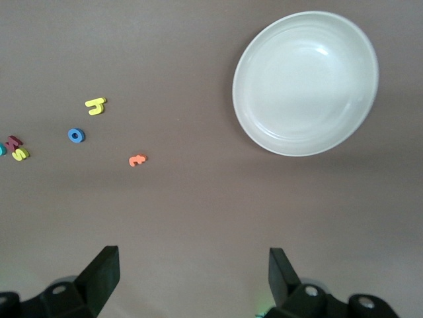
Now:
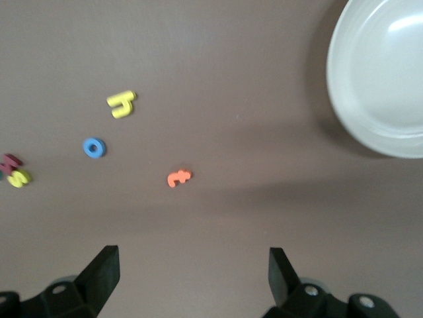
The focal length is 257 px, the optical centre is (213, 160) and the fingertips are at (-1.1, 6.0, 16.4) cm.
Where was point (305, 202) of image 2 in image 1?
[224, 181]
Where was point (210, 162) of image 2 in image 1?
[159, 150]
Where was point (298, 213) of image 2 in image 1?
[220, 189]
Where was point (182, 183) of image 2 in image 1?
[140, 164]
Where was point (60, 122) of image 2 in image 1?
[50, 115]
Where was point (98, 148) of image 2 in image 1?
[79, 136]
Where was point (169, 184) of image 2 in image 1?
[130, 164]
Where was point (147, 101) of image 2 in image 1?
[113, 104]
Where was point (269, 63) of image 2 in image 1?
[199, 83]
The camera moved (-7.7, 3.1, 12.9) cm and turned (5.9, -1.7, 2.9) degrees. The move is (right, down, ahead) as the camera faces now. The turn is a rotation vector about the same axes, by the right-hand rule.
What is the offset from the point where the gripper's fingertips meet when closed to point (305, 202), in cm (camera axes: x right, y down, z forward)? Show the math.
Match in image 1: (224, 181)
Lens distortion: small
Corrected for the turn = (224, 181) rotated by (-5.9, 1.7, -2.9) degrees = (234, 207)
Parallax in x = 234 − 305 = -71 px
Pixels from centre = 234 − 213 = 21 px
Depth = (focal length × move right − pixels from centre × move ahead) / parallax = (257 × (-7.7) − 21 × 12.9) / (-71) = (-1978.9 − 270.9) / (-71) = -2249.8 / (-71) = 31.7 cm
Right of the camera ≈ 11.5 cm
Down from the camera ≈ 5.3 cm
From the fingertips = (right, down, depth) − fingertips = (11.5, 5.3, 31.7) − (-1.1, 6.0, 16.4) = (12.6, -0.7, 15.3) cm
Is that point where the fingertips would close? no
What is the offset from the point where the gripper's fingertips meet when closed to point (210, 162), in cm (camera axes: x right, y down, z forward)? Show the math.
Match in image 1: (159, 150)
Lens distortion: small
Corrected for the turn = (159, 150) rotated by (-5.9, 1.7, -2.9) degrees = (167, 179)
Parallax in x = 167 − 210 = -43 px
Pixels from centre = 167 − 213 = -46 px
Depth = (focal length × move right − pixels from centre × move ahead) / parallax = (257 × (-7.7) − (-46) × 12.9) / (-43) = (-1978.9 − (-593.4)) / (-43) = -1385.5 / (-43) = 32.2 cm
Right of the camera = (x − centre x) × depth / focal length = (210 − 213) × 32.2 / 257 = -0.4 cm
Down from the camera = (y − centre y) × depth / focal length = (162 − 160) × 32.2 / 257 = 0.3 cm
From the fingertips = (right, down, depth) − fingertips = (-0.4, 0.3, 32.2) − (-1.1, 6.0, 16.4) = (0.7, -5.7, 15.8) cm
Is that point where the fingertips would close? no
